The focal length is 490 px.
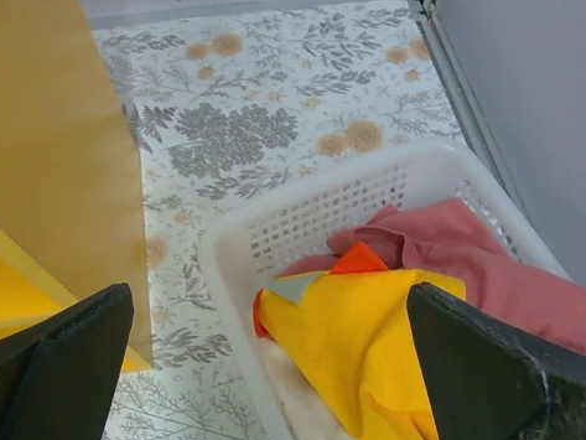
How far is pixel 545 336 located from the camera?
1.155ft

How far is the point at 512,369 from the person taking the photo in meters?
0.09

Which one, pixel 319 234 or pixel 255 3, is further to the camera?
pixel 255 3

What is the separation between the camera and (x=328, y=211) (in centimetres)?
45.3

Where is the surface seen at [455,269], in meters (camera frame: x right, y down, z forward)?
(0.136, 0.042, 0.413)

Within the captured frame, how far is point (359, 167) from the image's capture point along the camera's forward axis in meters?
0.43

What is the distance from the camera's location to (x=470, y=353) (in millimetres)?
104

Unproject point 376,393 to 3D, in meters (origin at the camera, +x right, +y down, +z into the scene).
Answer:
(0.057, 0.120, 0.333)

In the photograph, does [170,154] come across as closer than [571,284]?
No

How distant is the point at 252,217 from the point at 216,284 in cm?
6.6

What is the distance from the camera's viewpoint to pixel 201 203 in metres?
0.53

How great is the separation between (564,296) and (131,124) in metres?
0.47

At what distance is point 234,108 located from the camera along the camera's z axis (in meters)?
0.59

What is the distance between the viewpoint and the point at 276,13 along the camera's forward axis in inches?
26.35

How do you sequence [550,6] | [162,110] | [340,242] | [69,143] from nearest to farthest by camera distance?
[69,143] → [340,242] → [550,6] → [162,110]

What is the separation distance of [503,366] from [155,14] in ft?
2.24

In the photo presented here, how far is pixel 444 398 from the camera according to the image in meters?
0.12

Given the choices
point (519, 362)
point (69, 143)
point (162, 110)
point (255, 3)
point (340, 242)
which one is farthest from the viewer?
point (255, 3)

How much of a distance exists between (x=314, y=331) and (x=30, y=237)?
0.735 feet

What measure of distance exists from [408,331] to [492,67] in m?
0.41

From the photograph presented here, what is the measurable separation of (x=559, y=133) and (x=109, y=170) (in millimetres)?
450

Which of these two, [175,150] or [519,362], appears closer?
[519,362]

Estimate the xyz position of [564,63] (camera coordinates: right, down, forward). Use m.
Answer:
(0.272, -0.157, 0.498)
